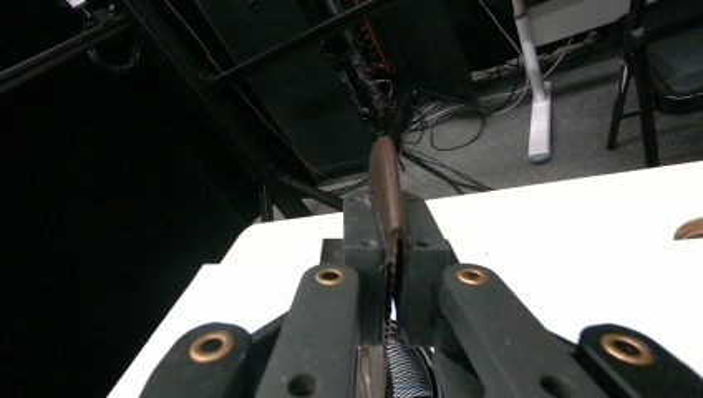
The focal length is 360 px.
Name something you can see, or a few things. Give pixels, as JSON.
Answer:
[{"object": "slim brown pen", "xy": [385, 186]}]

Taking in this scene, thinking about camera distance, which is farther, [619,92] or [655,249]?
[619,92]

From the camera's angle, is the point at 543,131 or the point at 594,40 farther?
the point at 594,40

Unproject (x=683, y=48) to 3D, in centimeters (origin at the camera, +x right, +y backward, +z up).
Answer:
(64.5, -69.5, 28.9)

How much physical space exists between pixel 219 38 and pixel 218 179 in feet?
1.766

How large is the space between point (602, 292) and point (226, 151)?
149.7 cm

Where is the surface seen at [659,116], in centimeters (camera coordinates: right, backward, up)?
(100.7, -116.8, 26.6)

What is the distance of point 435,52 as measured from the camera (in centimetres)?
159.6

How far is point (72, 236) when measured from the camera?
1.013 meters

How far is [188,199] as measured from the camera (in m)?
1.348

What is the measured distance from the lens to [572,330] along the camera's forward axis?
22.3 cm

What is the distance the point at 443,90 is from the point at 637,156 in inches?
33.56

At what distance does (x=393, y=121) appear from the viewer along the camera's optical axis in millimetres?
1774

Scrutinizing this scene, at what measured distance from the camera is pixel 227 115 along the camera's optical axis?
51.93 inches

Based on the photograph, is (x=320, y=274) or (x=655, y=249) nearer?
(x=320, y=274)

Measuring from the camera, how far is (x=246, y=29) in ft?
4.381

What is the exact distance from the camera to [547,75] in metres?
1.630

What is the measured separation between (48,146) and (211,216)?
22.35 inches
